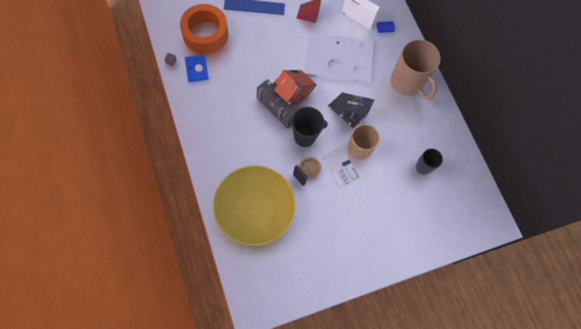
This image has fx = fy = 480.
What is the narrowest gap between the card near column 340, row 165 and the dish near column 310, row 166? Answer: 16 mm
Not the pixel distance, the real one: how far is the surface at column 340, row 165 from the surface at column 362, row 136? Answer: 87 mm
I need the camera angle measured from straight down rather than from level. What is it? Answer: 19 degrees
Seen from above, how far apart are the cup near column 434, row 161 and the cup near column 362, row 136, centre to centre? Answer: 153 mm
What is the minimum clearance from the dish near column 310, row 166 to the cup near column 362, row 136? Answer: 74 mm
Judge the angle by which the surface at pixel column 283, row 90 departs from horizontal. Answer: 41 degrees
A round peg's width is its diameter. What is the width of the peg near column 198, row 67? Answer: 17 mm
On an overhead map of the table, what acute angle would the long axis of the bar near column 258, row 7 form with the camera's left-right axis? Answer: 4 degrees
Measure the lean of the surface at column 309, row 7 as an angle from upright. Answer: 48 degrees
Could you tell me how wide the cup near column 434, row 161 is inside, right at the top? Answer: 41 mm
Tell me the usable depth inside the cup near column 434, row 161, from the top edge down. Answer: 62 mm
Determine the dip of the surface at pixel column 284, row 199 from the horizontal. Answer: 47 degrees
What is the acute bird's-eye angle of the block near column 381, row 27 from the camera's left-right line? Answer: 5 degrees
